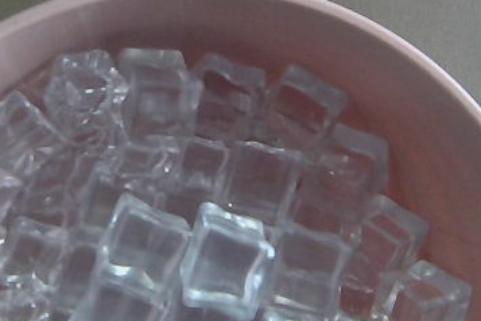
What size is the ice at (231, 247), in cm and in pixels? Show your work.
Actual span: about 2.9 cm
Edge pixels: (213, 307), (241, 216)
Span in the image = sqrt((241 - 213)^2 + (307 - 216)^2) = 95 px
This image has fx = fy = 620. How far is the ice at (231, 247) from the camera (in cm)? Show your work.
Depth = focal length * actual span / span in the image = 620 * 2.9 / 95 = 18.9 cm
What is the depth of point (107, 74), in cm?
19.1
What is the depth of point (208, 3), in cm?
16.3
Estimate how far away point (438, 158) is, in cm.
18.8
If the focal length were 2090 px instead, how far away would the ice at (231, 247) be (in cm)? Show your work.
Depth = focal length * actual span / span in the image = 2090 * 2.9 / 95 = 63.8 cm
